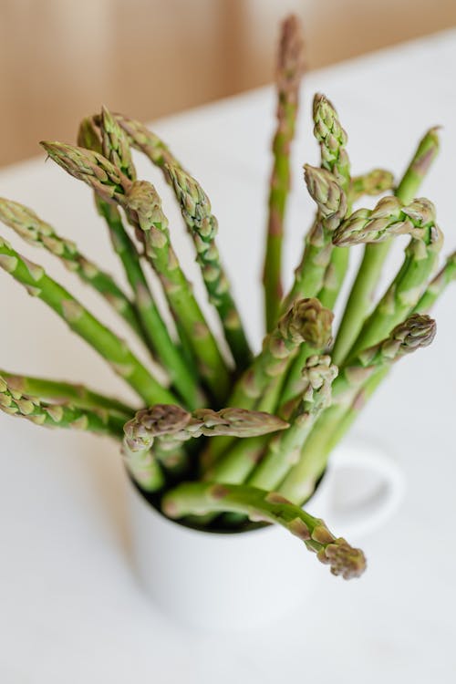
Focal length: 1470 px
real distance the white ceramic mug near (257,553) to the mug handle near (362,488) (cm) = 11
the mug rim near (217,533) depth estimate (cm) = 58
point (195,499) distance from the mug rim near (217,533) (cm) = 2
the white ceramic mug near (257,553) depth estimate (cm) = 58
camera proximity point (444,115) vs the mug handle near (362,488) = mug handle near (362,488)
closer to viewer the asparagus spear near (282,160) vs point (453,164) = asparagus spear near (282,160)
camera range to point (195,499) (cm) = 56
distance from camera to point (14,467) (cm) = 68
